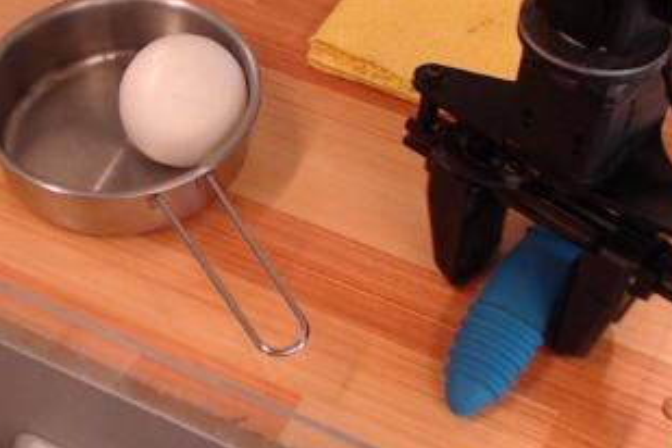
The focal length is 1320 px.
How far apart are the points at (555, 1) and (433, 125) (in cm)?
8.0
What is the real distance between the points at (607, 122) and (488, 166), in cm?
5.5
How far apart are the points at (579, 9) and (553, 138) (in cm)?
4.4
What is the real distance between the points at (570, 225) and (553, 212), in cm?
0.6
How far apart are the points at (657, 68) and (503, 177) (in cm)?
7.0
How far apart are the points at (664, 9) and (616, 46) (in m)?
0.015
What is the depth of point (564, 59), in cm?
33.6
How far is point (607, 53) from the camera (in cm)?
33.5
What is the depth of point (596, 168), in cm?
36.2
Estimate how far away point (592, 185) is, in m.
0.366
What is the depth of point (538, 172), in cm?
37.1
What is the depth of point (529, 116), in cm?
36.6
